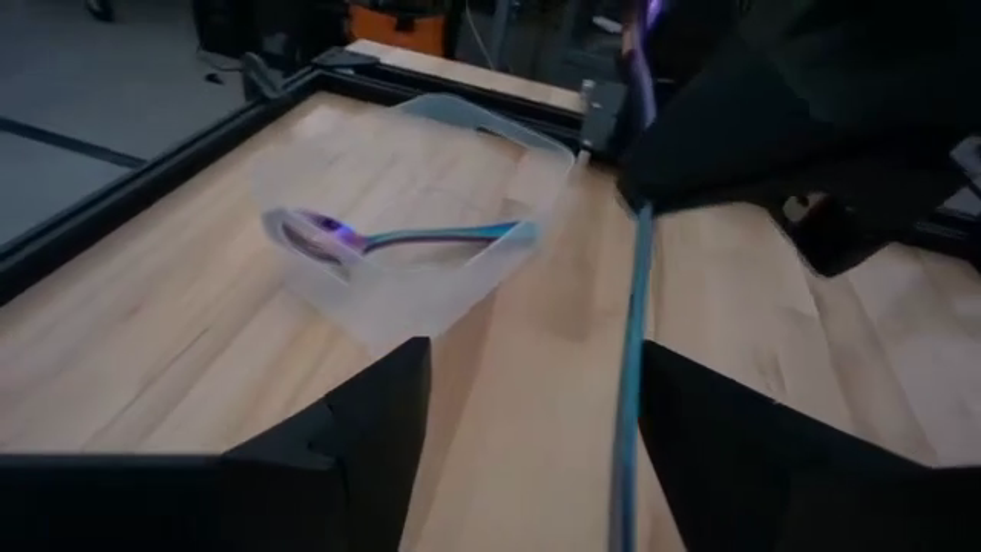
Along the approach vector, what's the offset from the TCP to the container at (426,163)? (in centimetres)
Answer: 39 cm
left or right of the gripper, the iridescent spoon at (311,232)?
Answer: Left
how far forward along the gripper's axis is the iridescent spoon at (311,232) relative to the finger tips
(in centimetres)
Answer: 22 cm
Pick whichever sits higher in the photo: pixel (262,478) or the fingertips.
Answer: The fingertips
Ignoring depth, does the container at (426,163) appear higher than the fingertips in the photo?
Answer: Yes
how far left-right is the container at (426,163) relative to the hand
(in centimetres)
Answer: Left 8 cm
